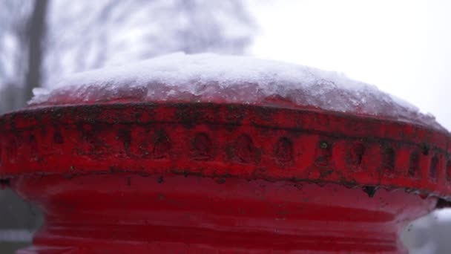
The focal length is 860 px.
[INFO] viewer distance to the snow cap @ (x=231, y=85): 36.1 inches
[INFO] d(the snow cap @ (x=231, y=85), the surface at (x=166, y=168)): 4.5 inches
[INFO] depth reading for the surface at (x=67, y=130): 36.0 inches
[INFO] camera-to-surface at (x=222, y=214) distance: 36.5 inches
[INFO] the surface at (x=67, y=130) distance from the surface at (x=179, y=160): 5.1 inches
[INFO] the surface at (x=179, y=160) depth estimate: 34.5 inches
